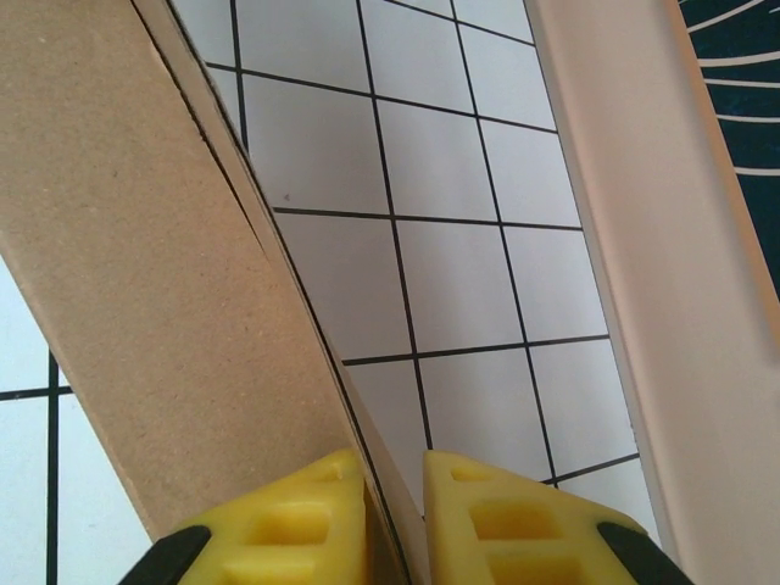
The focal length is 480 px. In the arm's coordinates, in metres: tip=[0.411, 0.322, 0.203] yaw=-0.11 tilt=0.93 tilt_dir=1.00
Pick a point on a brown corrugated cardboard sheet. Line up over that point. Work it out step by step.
Brown corrugated cardboard sheet: pixel (141, 246)
Spot straight below the gripper: (216, 473)
Error right in the picture ~ -0.050 m
Error up in the picture ~ 0.046 m
Picture right, in the arm's axes = (cos(yaw), sin(yaw)) = (cos(-0.11), sin(-0.11)) = (0.994, -0.110)
Picture up, in the arm's axes = (-sin(yaw), cos(yaw)) = (0.110, 0.994)
Move = error right * picture right + error up * picture up = -0.050 * (0.994, -0.110) + 0.046 * (0.110, 0.994) = (-0.045, 0.051) m
Target = tip + move = (0.411, 0.322) + (-0.045, 0.051) = (0.366, 0.373) m
Distance to move = sqrt((-0.045)**2 + 0.051**2) = 0.068 m
Lined up already (within 0.02 m)? 0.068 >= 0.02, so no
